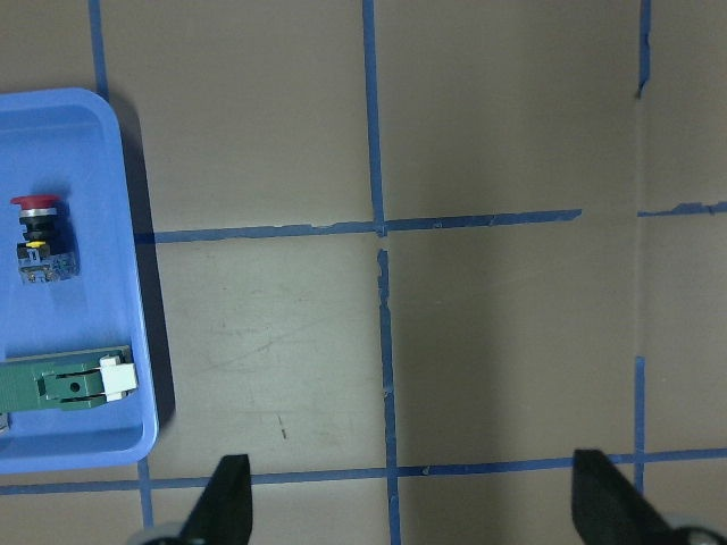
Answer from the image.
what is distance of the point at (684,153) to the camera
47.9 cm from the camera.
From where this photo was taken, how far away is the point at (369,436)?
About 50.8 cm from the camera.
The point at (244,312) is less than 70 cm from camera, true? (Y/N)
Y
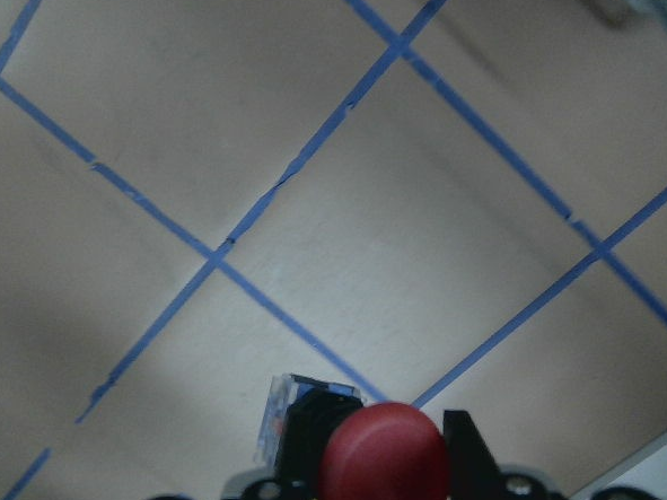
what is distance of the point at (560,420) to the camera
50.4 cm from the camera.
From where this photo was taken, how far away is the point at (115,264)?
About 49.1 cm from the camera.
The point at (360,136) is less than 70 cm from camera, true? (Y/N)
Y
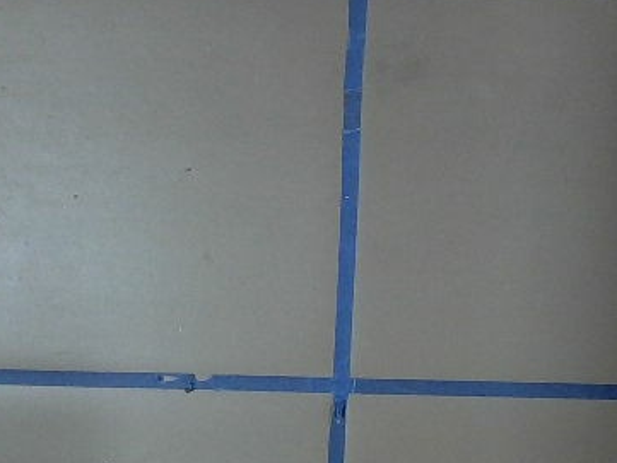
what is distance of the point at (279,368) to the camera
48.6 cm from the camera.
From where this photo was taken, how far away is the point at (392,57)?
About 45.2 cm from the camera.
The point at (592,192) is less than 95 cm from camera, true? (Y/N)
Y
